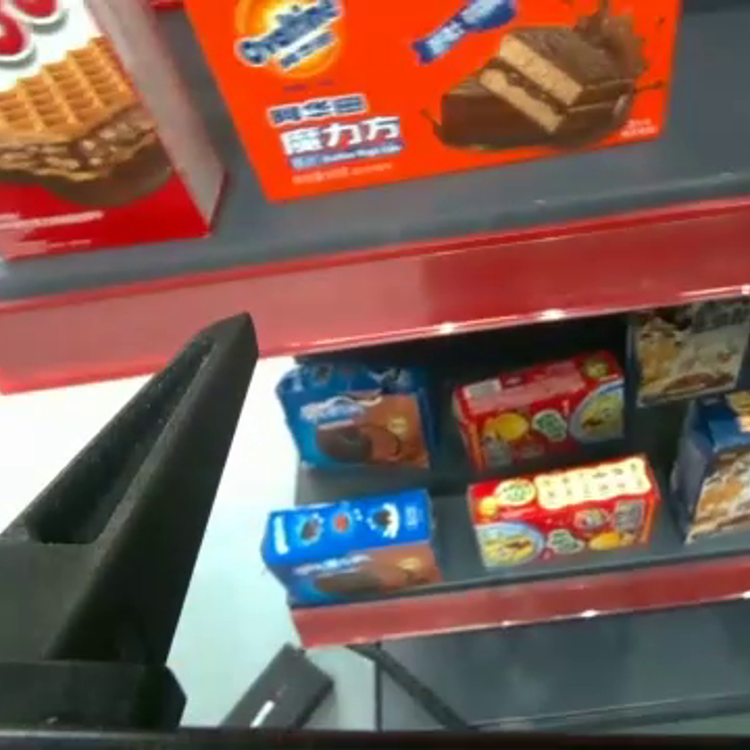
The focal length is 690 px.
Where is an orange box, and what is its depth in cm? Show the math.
Pixel: (426, 86)
Endpoints: (226, 100), (665, 100)
Span in the image = 665 - 226 = 439 px
Real span ≈ 14.2 cm
Depth = focal length * real span / span in the image = 690 * 14.2 / 439 = 22.3 cm
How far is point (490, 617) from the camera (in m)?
0.566
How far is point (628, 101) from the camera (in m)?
0.228
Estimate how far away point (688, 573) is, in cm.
54.5
